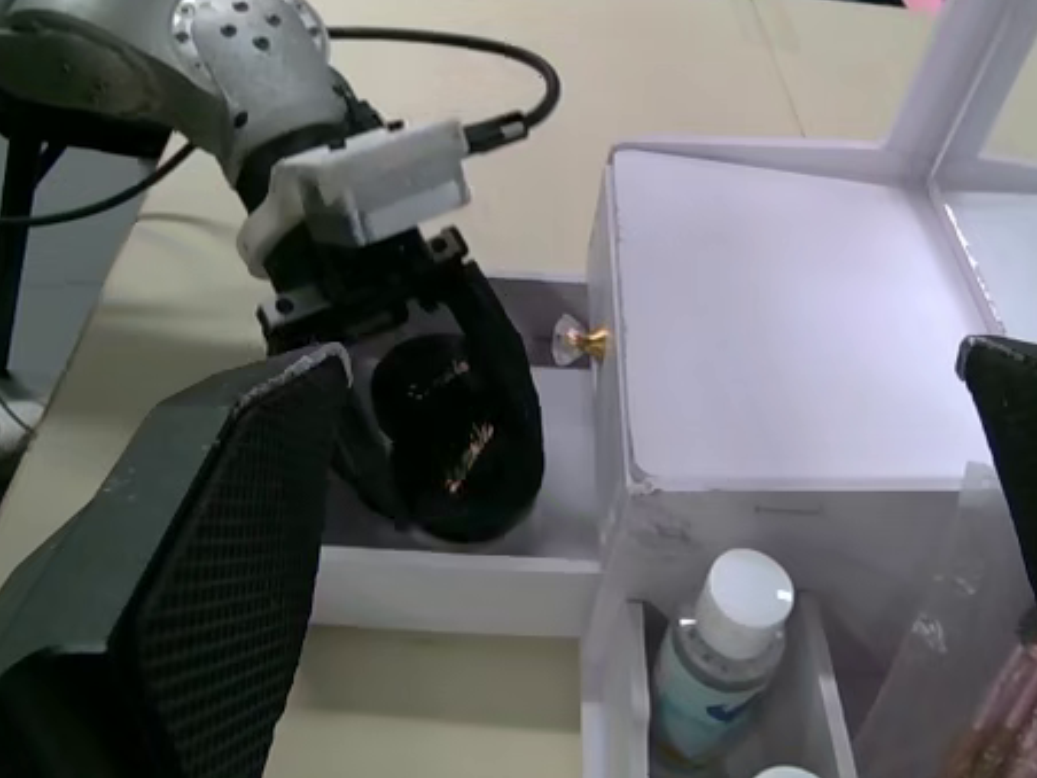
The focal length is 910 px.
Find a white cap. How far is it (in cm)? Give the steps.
Position in the image: (744, 604)
Endpoints: (719, 652), (767, 556)
Apparent size = √((767 − 719)² + (652 − 556)²) = 107 px
Physical size ≈ 2.8 cm
Depth = focal length × physical size / apparent size = 910 × 2.8 / 107 = 23.8 cm
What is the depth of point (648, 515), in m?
0.253
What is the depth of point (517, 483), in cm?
31.4
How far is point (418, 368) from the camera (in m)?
0.325
